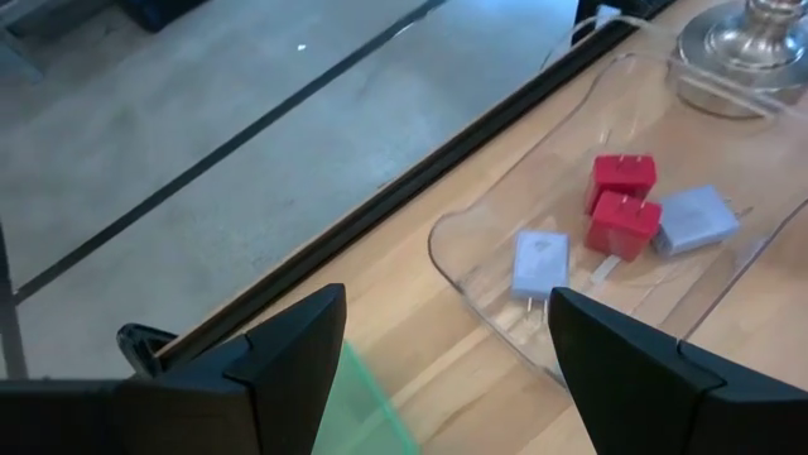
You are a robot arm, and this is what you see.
If the camera pans left, does the red block at pixel column 624, row 226 leave the frame earlier or later than whatever is at the centre right now? Answer: earlier
If an object at the centre and the blue block at pixel column 700, row 221 were listed from left to right, would the blue block at pixel column 700, row 221 be listed after or before the centre object? Answer: after
If a marble started at the blue block at pixel column 700, row 221 and rolled straight toward the left edge of the photo, would it cross the photo's centre line? Answer: yes
After a vertical cut through the gripper's center, which piece, right or left, should I keep to hold on to the red block at pixel column 624, row 226? Answer: right
